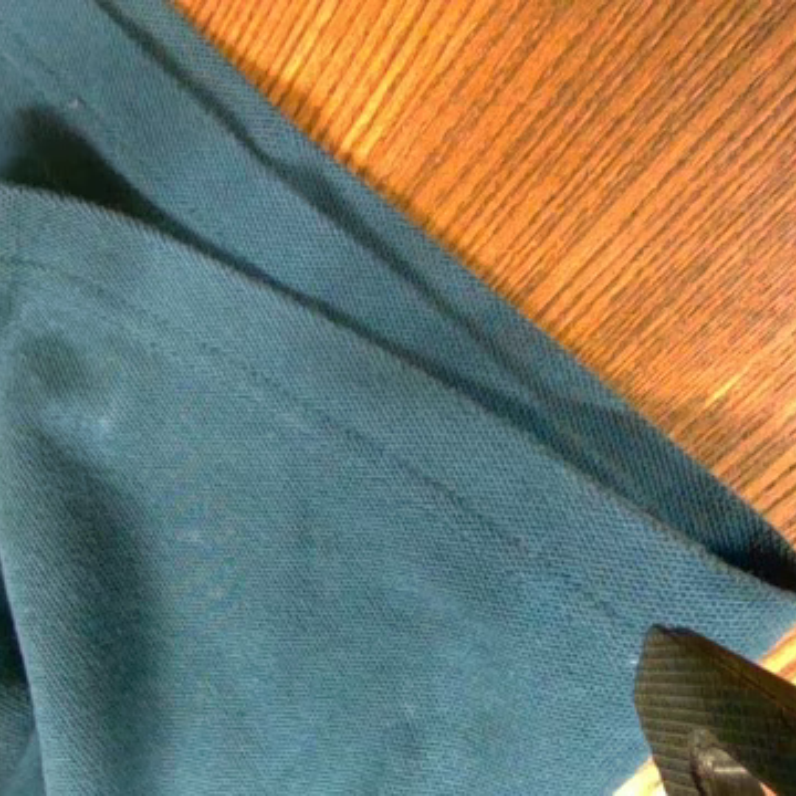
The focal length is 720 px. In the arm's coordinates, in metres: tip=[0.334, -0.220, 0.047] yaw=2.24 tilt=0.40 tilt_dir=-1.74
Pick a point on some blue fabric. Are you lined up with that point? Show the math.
Blue fabric: pixel (299, 549)
Spot straight below the gripper: (384, 529)
Error right in the image: about -0.018 m
Error up in the image: about -0.006 m
Image right, in the arm's axes = (cos(yaw), sin(yaw)) = (cos(2.24), sin(2.24)) = (-0.620, 0.784)
Image up, in the arm's axes = (-sin(yaw), cos(yaw)) = (-0.784, -0.620)
Move = error right * image right + error up * image up = -0.018 * (-0.620, 0.784) + (-0.006) * (-0.784, -0.620) = (0.016, -0.010) m
New position = tip + move = (0.334, -0.220) + (0.016, -0.010) = (0.350, -0.230) m
Length of the move = sqrt(0.016^2 + (-0.010)^2) = 0.019 m
Lined up (within 0.02 m)? 0.019 < 0.02, so yes
